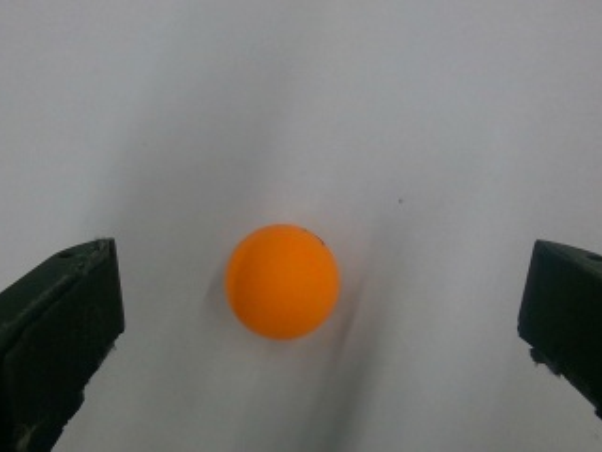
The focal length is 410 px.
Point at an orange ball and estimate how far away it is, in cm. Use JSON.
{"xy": [283, 281], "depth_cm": 13.4}
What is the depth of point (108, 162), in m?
0.20
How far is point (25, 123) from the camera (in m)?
0.21
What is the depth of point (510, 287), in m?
0.15
